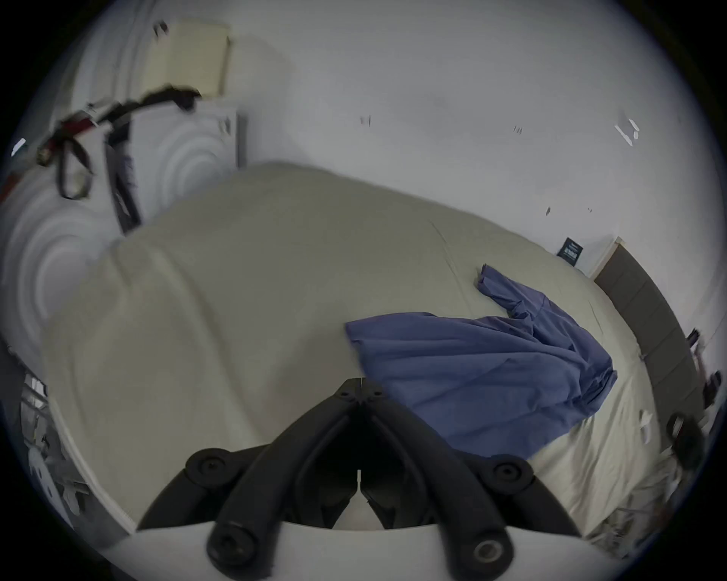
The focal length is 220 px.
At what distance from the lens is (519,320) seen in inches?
13.04

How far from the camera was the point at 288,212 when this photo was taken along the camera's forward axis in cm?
47.9

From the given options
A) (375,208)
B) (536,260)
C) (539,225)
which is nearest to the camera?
(375,208)

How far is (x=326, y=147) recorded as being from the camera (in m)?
0.828

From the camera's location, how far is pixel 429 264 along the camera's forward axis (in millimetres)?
431

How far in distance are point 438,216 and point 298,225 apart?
46.9 cm

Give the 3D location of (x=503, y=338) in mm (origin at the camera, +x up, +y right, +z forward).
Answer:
(-75, 219, 287)

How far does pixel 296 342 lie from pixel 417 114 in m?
0.944

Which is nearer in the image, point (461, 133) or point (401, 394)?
point (401, 394)

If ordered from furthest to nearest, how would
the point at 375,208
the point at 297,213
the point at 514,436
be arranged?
the point at 375,208 → the point at 297,213 → the point at 514,436

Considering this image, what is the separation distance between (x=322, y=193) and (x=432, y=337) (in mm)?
535

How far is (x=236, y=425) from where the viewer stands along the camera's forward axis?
165 millimetres

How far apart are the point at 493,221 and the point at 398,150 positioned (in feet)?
1.836

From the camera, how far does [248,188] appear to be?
55.3cm

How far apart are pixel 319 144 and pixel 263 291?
0.862m

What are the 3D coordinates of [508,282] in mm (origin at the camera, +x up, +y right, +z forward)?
(19, 322, 411)

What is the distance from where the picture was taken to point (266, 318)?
0.263 meters

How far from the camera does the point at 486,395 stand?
23.8 centimetres

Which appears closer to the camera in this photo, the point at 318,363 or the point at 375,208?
the point at 318,363

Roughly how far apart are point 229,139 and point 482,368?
1189 millimetres

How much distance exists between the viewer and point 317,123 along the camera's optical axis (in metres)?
0.759

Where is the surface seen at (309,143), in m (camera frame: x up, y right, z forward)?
(0.689, -0.254, 0.827)

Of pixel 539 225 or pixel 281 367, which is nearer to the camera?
pixel 281 367
